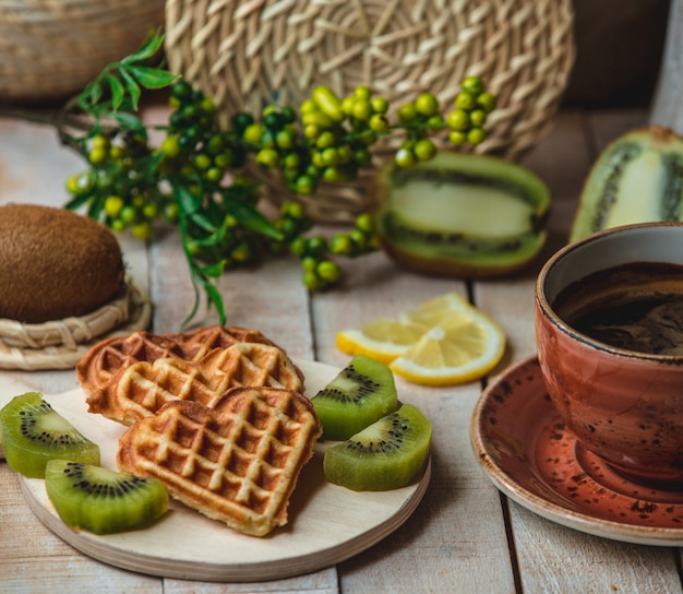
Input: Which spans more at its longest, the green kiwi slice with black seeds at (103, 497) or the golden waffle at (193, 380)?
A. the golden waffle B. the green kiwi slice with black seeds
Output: A.
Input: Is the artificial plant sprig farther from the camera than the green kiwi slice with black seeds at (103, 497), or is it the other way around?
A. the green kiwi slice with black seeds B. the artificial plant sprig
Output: B.
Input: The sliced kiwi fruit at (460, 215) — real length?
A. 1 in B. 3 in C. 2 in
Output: B.
